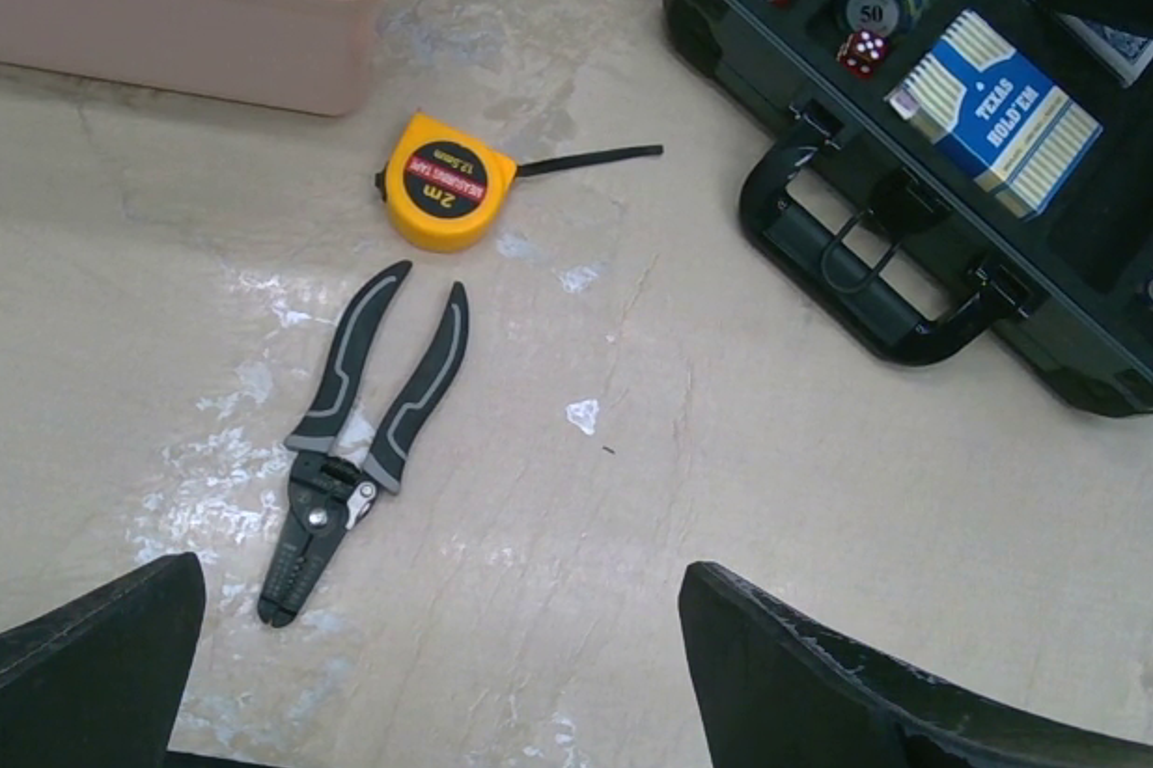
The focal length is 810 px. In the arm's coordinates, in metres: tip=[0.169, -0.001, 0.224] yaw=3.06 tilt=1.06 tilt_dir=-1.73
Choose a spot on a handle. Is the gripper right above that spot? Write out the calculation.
Handle: at (418, 399)
Where the gripper would land: (391, 595)
Gap right in the picture ≈ 0.009 m
Gap up in the picture ≈ 0.087 m
Picture right, in the arm's axes = (cos(yaw), sin(yaw)) = (cos(3.06), sin(3.06)) = (-0.997, 0.082)
Picture up, in the arm's axes = (-sin(yaw), cos(yaw)) = (-0.082, -0.997)
Move = gap right × picture right + gap up × picture up = 0.009 × (-0.997, 0.082) + 0.087 × (-0.082, -0.997) = (-0.016, -0.086) m
New position = tip + move = (0.169, -0.001) + (-0.016, -0.086) = (0.153, -0.087) m
Length of the move = √((-0.016)² + (-0.086)²) = 0.087 m
Lined up (within 0.02 m)? 0.087 ≥ 0.02, so no
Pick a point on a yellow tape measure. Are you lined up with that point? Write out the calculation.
Yellow tape measure: at (444, 183)
Where the gripper would land: (391, 595)
Gap right in the picture ≈ 0.018 m
Gap up in the picture ≈ 0.190 m
Picture right, in the arm's axes = (cos(yaw), sin(yaw)) = (cos(3.06), sin(3.06)) = (-0.997, 0.082)
Picture up, in the arm's axes = (-sin(yaw), cos(yaw)) = (-0.082, -0.997)
Move = gap right × picture right + gap up × picture up = 0.018 × (-0.997, 0.082) + 0.190 × (-0.082, -0.997) = (-0.034, -0.188) m
New position = tip + move = (0.169, -0.001) + (-0.034, -0.188) = (0.135, -0.189) m
Length of the move = √((-0.034)² + (-0.188)²) = 0.191 m
Lined up (within 0.02 m)? 0.191 ≥ 0.02, so no
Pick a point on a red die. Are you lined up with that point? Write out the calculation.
Red die: at (862, 53)
Where the gripper would land: (391, 595)
Gap right in the picture ≈ 0.223 m
Gap up in the picture ≈ 0.266 m
Picture right, in the arm's axes = (cos(yaw), sin(yaw)) = (cos(3.06), sin(3.06)) = (-0.997, 0.082)
Picture up, in the arm's axes = (-sin(yaw), cos(yaw)) = (-0.082, -0.997)
Move = gap right × picture right + gap up × picture up = 0.223 × (-0.997, 0.082) + 0.266 × (-0.082, -0.997) = (-0.244, -0.247) m
New position = tip + move = (0.169, -0.001) + (-0.244, -0.247) = (-0.075, -0.248) m
Length of the move = √((-0.244)² + (-0.247)²) = 0.347 m
Lined up (within 0.02 m)? 0.347 ≥ 0.02, so no
